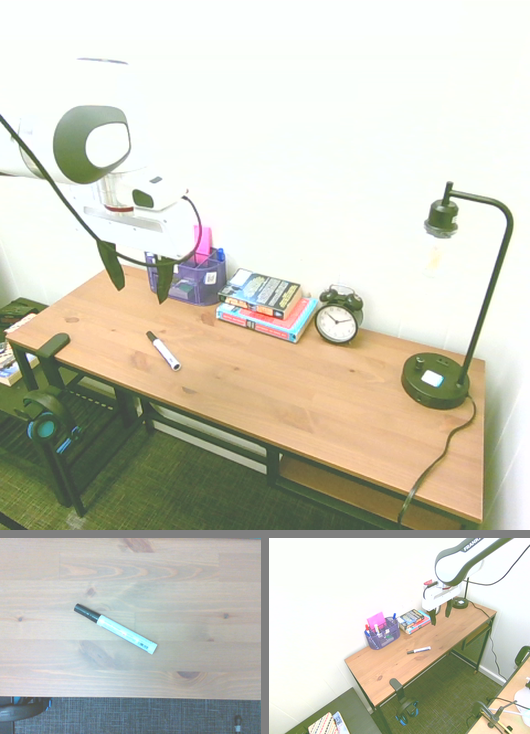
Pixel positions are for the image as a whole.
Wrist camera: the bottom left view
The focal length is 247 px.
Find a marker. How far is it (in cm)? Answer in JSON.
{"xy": [115, 628], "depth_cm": 35.4}
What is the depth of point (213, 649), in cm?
36.6
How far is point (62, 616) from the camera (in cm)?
37.2
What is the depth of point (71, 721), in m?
0.983
